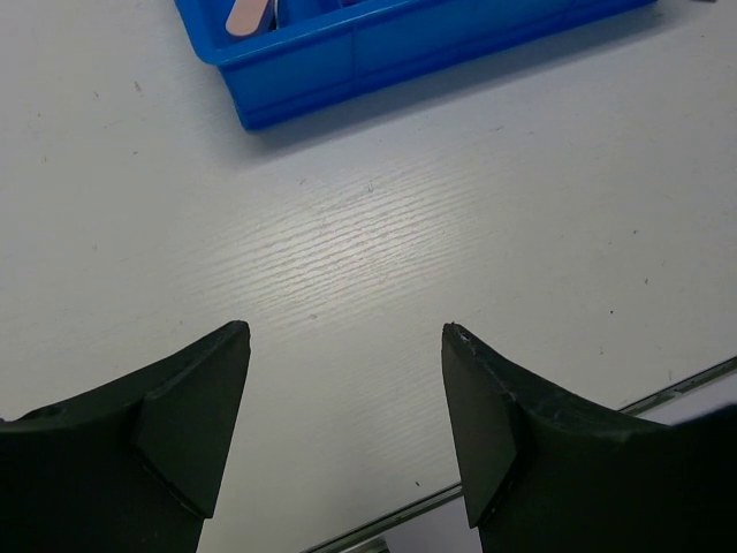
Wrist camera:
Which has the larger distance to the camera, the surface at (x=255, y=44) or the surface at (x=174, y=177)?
The more distant is the surface at (x=174, y=177).

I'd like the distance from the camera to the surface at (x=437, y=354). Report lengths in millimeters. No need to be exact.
Roughly 297 mm from the viewpoint.

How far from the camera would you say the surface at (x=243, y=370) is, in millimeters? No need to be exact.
Close to 147 mm.

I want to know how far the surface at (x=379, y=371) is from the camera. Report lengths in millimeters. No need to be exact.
Its depth is about 295 mm.

